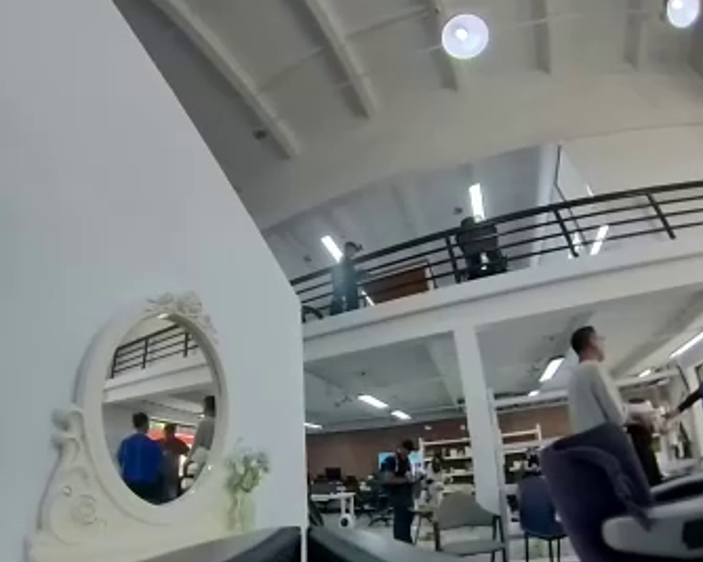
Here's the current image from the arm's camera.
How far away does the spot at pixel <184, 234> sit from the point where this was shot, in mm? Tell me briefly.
The distance between the lens and the spot at pixel <184, 234> is 1117 mm.
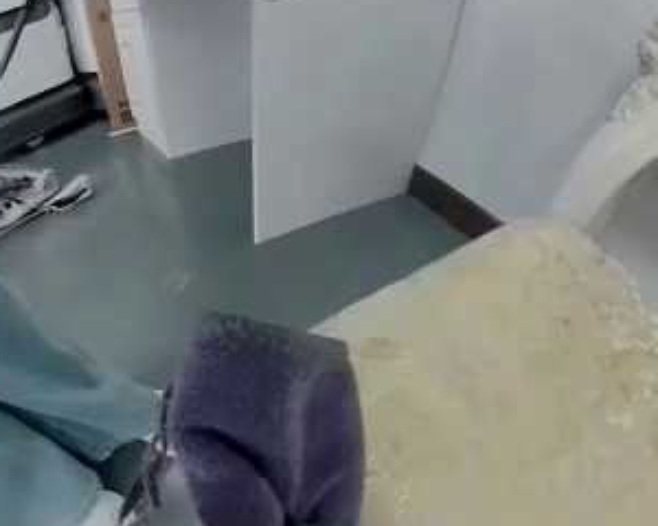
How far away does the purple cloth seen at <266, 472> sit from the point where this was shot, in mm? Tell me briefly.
The distance between the lens and the purple cloth seen at <266, 472> is 80 mm.
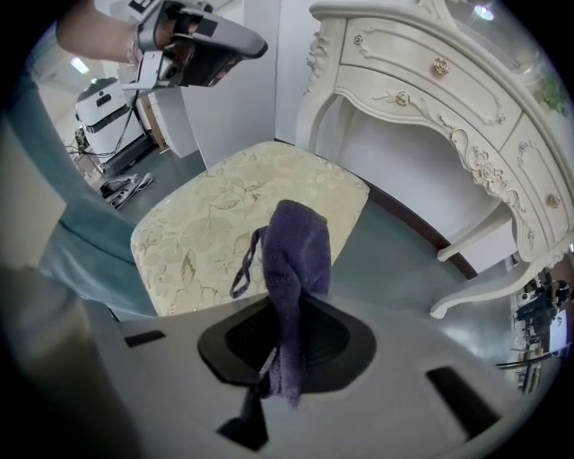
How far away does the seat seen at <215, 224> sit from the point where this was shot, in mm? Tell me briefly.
The distance between the lens and the seat seen at <215, 224> is 140 mm.
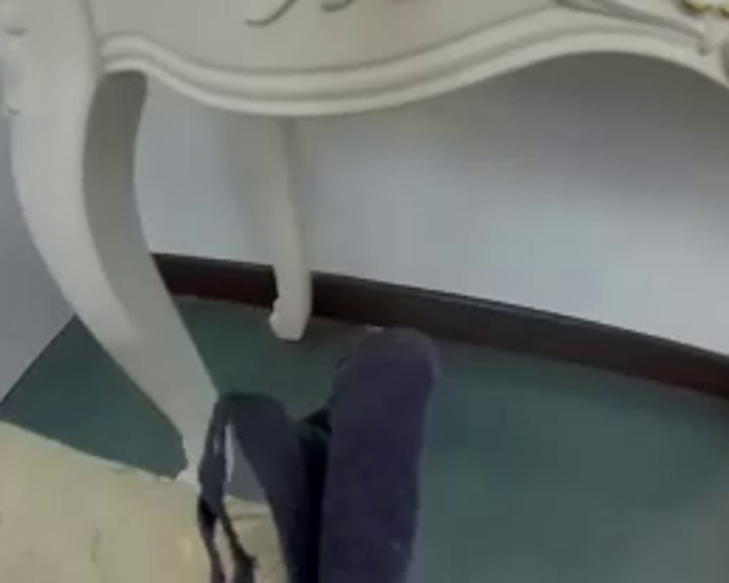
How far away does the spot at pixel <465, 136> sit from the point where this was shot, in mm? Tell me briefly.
The distance between the lens and the spot at pixel <465, 136> is 609 mm.
